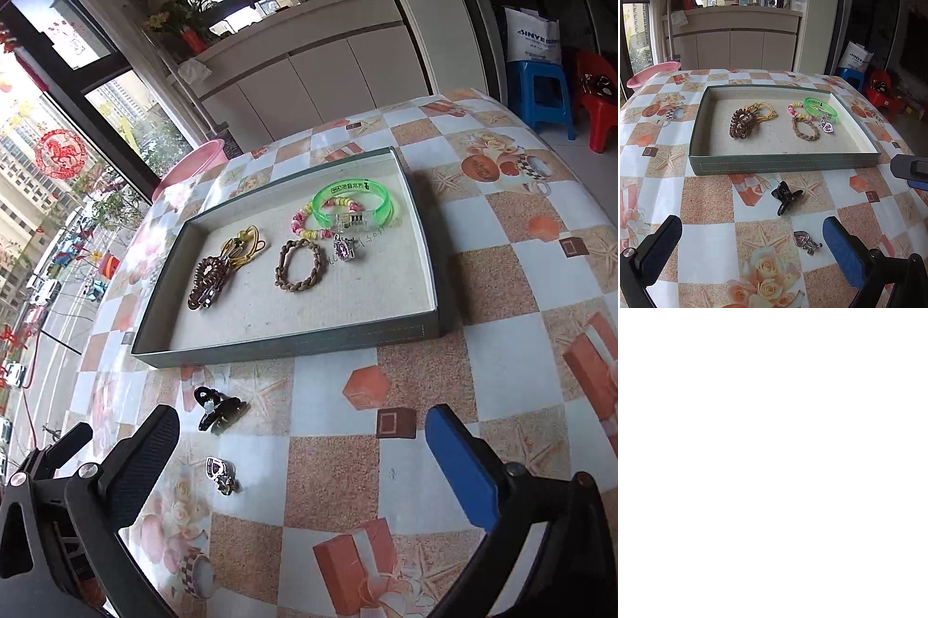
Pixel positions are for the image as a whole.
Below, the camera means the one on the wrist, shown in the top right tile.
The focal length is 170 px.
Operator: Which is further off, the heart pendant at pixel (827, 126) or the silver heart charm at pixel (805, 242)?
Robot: The heart pendant is deeper.
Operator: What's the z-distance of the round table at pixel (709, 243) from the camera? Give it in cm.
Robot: About 14.6 centimeters from the camera.
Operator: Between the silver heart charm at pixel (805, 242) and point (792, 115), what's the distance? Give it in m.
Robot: Straight line: 0.239 meters.
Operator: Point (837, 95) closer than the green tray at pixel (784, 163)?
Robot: No.
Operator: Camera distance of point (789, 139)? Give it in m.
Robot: 0.274 meters, roughly.
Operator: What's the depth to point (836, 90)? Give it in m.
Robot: Point (836, 90) sits about 0.483 meters away.
